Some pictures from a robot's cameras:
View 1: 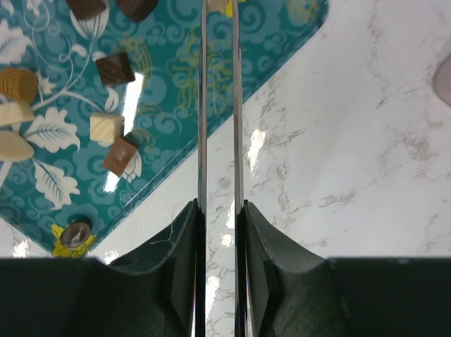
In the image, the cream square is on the left.
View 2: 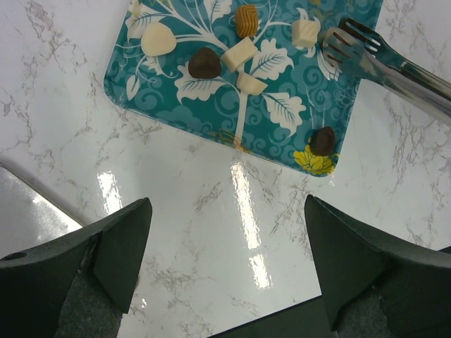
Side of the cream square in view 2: right.
